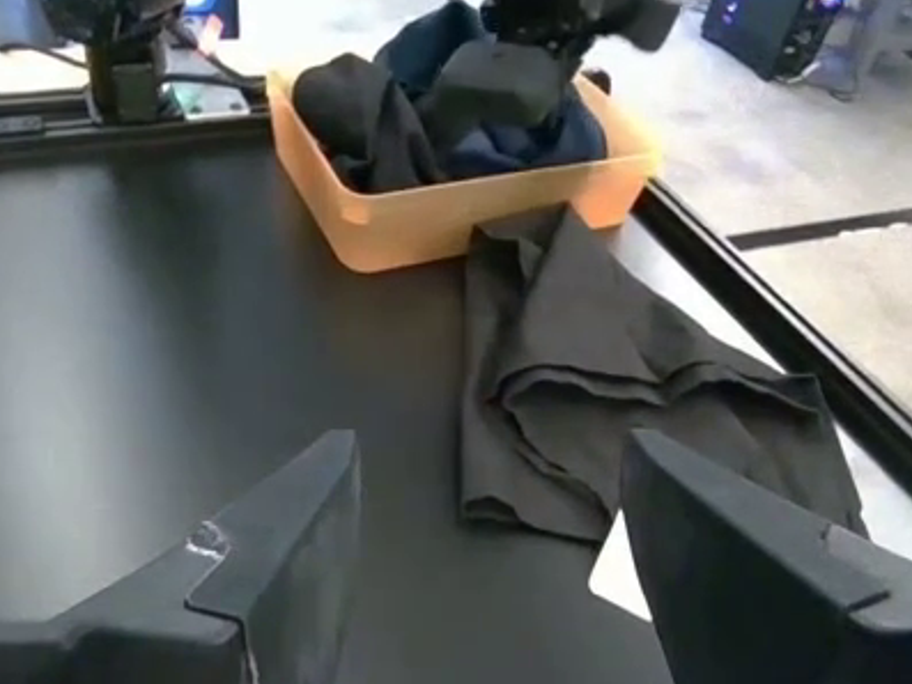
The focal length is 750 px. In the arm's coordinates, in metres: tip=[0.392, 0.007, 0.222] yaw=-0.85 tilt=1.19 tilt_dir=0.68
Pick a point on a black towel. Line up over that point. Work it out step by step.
Black towel: pixel (603, 370)
Where the gripper would land: below the image
Error right in the image ≈ 0.104 m
Error up in the image ≈ 0.228 m
Image right, in the arm's axes = (cos(yaw), sin(yaw)) = (cos(-0.85), sin(-0.85)) = (0.660, -0.751)
Image up, in the arm's axes = (-sin(yaw), cos(yaw)) = (0.751, 0.660)
Move = error right · image right + error up · image up = 0.104 · (0.660, -0.751) + 0.228 · (0.751, 0.660) = (0.240, 0.072) m
Target = tip + move = (0.392, 0.007) + (0.240, 0.072) = (0.632, 0.079) m
Distance to move = √(0.240² + 0.072²) = 0.251 m
Lined up before moving (within 0.02 m)? 0.251 ≥ 0.02, so no
